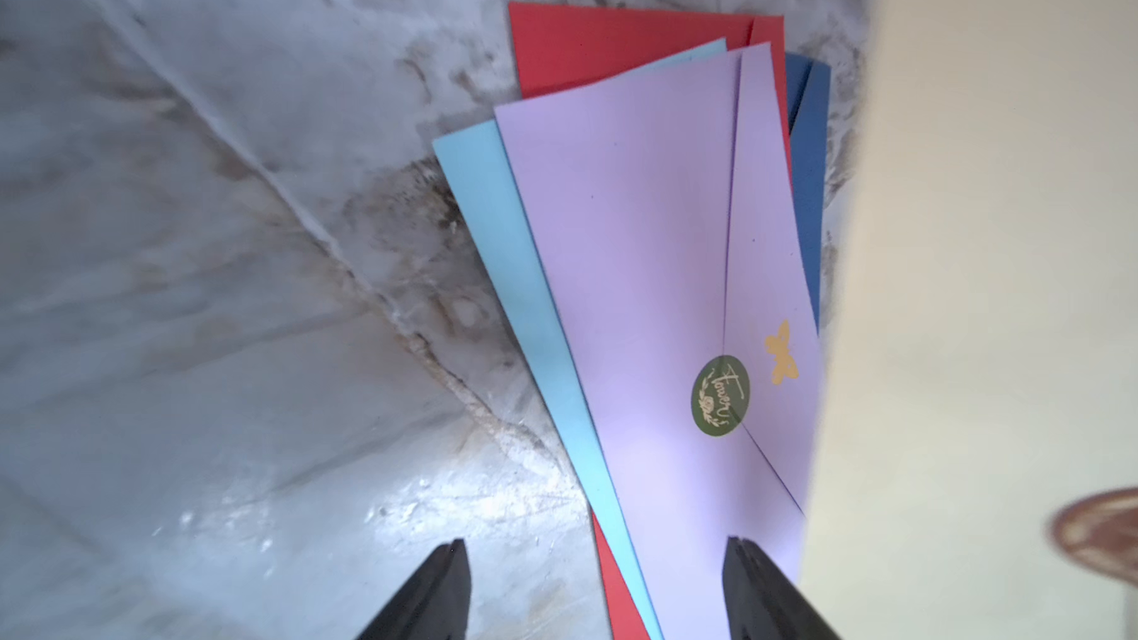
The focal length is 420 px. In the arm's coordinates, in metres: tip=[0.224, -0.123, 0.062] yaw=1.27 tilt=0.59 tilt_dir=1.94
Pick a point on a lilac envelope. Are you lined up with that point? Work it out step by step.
Lilac envelope: pixel (641, 244)
Going straight down, the gripper lands at: (523, 462)
Gap right in the picture ≈ 0.045 m
Gap up in the picture ≈ 0.070 m
Picture right, in the arm's axes = (cos(yaw), sin(yaw)) = (cos(1.27), sin(1.27)) = (0.296, 0.955)
Picture up, in the arm's axes = (-sin(yaw), cos(yaw)) = (-0.955, 0.296)
Move = gap right * picture right + gap up * picture up = 0.045 * (0.296, 0.955) + 0.070 * (-0.955, 0.296) = (-0.054, 0.064) m
New position = tip + move = (0.224, -0.123) + (-0.054, 0.064) = (0.170, -0.059) m
Length of the move = sqrt((-0.054)^2 + 0.064^2) = 0.084 m
Lined up (within 0.02 m)? 0.084 >= 0.02, so no
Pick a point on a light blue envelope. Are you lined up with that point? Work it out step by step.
Light blue envelope: pixel (505, 225)
Going straight down, the gripper lands at: (523, 462)
Gap right in the picture ≈ -0.005 m
Gap up in the picture ≈ 0.074 m
Picture right, in the arm's axes = (cos(yaw), sin(yaw)) = (cos(1.27), sin(1.27)) = (0.296, 0.955)
Picture up, in the arm's axes = (-sin(yaw), cos(yaw)) = (-0.955, 0.296)
Move = gap right * picture right + gap up * picture up = -0.005 * (0.296, 0.955) + 0.074 * (-0.955, 0.296) = (-0.072, 0.017) m
New position = tip + move = (0.224, -0.123) + (-0.072, 0.017) = (0.152, -0.106) m
Length of the move = sqrt((-0.072)^2 + 0.017^2) = 0.074 m
Lined up (within 0.02 m)? 0.074 >= 0.02, so no
